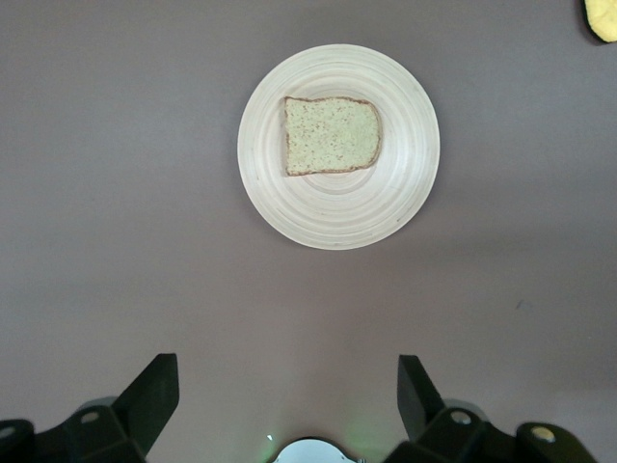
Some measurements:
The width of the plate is 30.2cm.
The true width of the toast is 14.4cm.
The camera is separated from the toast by 56.2cm.
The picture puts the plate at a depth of 59.6cm.
